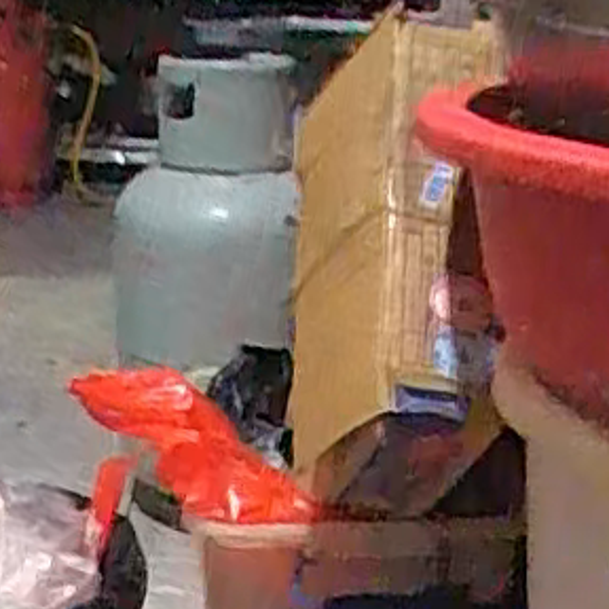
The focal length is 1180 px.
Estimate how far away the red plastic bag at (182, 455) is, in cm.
121.4
